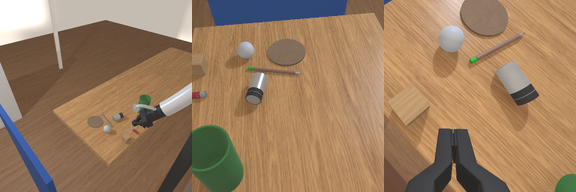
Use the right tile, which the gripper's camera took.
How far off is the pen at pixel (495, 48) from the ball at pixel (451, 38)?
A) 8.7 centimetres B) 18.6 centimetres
A
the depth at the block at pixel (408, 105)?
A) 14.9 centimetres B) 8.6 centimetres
A
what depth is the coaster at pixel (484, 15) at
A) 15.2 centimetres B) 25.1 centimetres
B
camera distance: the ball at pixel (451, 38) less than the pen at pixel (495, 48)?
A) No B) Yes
B
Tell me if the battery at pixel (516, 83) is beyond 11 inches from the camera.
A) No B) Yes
A
